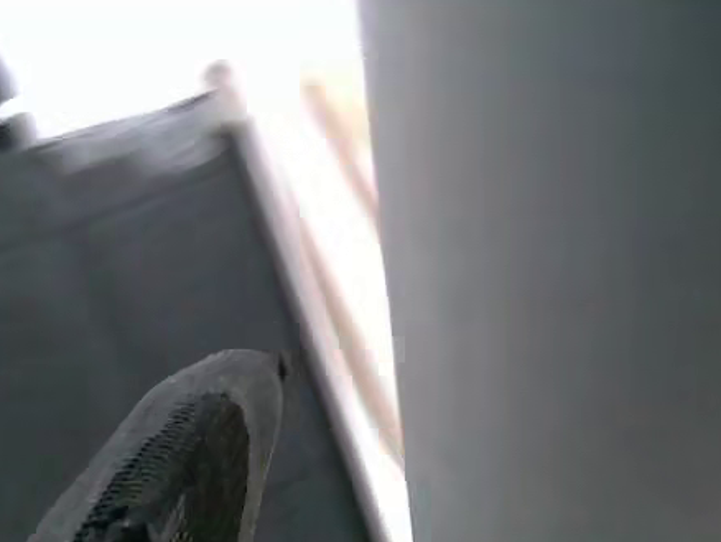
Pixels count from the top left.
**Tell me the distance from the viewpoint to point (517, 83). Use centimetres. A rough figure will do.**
approximately 8 cm

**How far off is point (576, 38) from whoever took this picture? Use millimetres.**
approximately 70 mm

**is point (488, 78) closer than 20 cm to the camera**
yes

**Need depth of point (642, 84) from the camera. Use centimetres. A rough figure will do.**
approximately 7 cm

